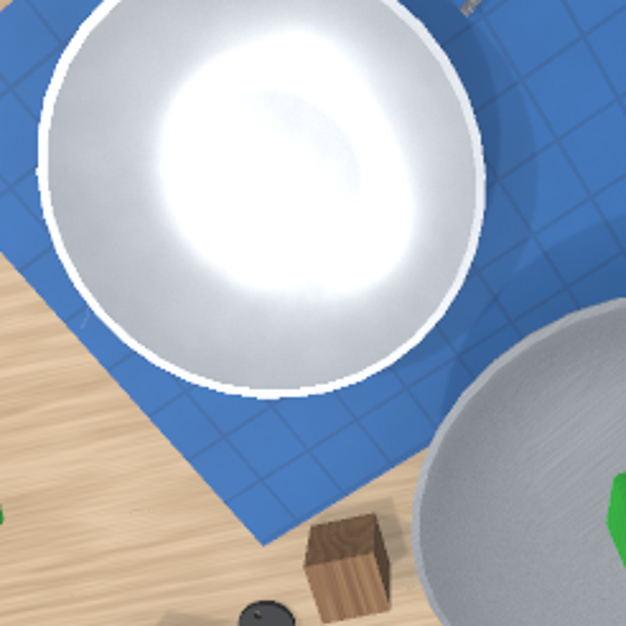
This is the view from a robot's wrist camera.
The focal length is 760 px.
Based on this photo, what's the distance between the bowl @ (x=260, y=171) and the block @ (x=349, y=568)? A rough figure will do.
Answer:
Approximately 16 cm.
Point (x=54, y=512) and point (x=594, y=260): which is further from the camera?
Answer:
Point (x=54, y=512).
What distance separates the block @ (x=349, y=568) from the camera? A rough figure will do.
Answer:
Approximately 30 cm.
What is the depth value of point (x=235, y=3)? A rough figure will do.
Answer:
Approximately 25 cm.
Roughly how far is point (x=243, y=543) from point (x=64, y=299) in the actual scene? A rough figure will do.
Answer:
Approximately 13 cm.
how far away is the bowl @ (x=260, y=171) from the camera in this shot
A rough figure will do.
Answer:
Approximately 28 cm.
